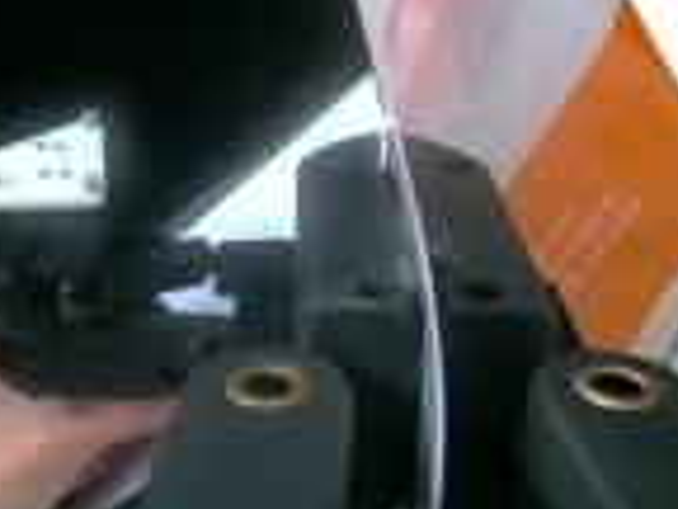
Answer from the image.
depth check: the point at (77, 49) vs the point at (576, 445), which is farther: point at (77, 49)
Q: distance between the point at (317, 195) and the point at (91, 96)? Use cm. 110.8
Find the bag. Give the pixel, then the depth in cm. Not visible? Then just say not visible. (605, 157), 14.4 centimeters
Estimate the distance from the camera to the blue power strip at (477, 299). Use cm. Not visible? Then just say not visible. not visible
